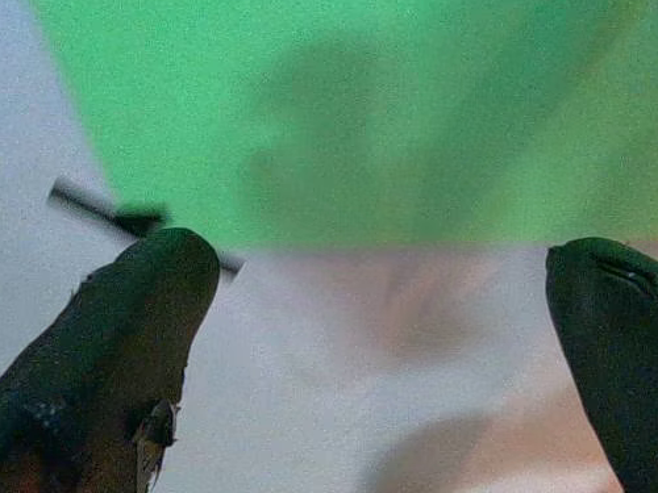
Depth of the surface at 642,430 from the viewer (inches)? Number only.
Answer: 2.8
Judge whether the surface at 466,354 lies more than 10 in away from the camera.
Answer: yes
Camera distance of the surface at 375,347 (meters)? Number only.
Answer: 0.419
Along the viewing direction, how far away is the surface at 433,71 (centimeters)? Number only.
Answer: 25.0
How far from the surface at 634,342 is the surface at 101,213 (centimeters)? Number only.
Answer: 30.3
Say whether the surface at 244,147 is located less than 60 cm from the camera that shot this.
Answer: yes
